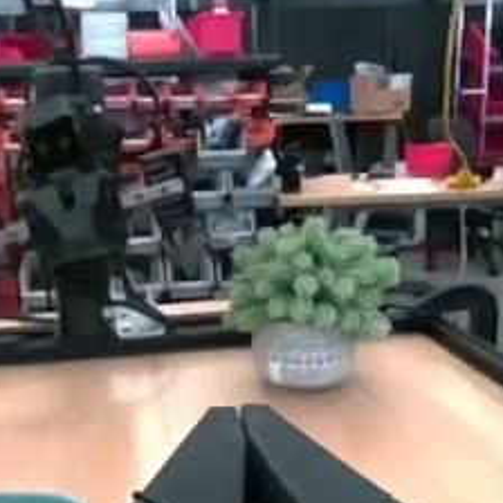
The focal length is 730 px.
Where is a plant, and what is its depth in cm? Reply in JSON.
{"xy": [313, 277], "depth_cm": 59.6}
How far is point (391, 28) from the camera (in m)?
3.745
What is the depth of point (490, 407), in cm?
59.1
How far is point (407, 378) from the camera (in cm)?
65.8
